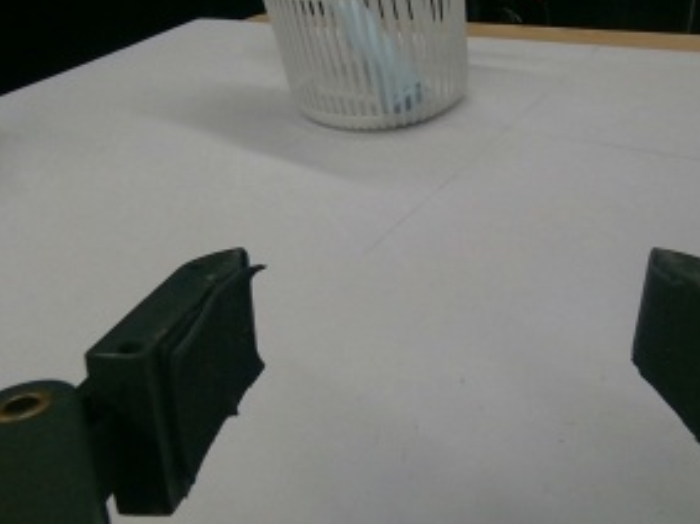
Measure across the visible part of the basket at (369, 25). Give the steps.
True size ~ 11.5 cm
Opposite edges: (280, 49), (466, 49)
Size in the image = 466 - 280 = 186 px
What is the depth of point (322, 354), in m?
0.198
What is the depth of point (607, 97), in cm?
33.4
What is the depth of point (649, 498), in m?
0.142
